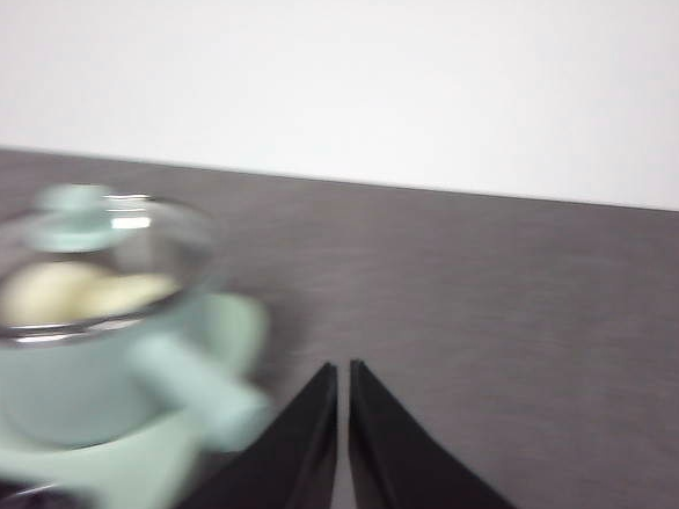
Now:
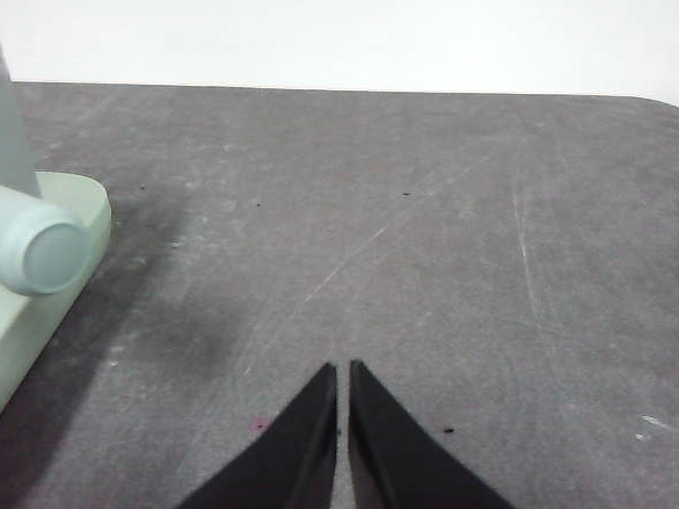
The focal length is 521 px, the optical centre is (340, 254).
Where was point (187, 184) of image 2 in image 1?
[314, 289]
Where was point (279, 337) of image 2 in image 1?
hidden
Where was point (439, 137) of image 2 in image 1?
[539, 255]
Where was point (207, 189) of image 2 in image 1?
[331, 296]
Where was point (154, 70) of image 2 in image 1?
[293, 163]
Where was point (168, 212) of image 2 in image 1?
[299, 317]
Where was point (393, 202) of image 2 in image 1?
[488, 327]
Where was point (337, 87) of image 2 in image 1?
[448, 188]
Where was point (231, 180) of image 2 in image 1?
[350, 287]
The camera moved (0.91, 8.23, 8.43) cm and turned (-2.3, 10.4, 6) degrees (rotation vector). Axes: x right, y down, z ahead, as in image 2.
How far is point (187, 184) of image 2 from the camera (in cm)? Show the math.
Match in image 1: (314, 289)
Lens distortion: small
Without the rotation = (314, 289) rotated by (2.3, -10.4, -6) degrees = (220, 276)
Disparity in y = 276 − 184 = 92 px
Pixels from centre = 276 − 254 = 22 px
Depth = (focal length × move down − pixels from centre × move ahead) / disparity = (521 × 8.23 − 22 × 8.43) / 92 = (4287.83 − 185.46) / 92 = 4102.37 / 92 = 44.6 cm
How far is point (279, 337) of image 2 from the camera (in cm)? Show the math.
Match in image 1: hidden, so can't triangulate
Depth ≈ 29.7 cm
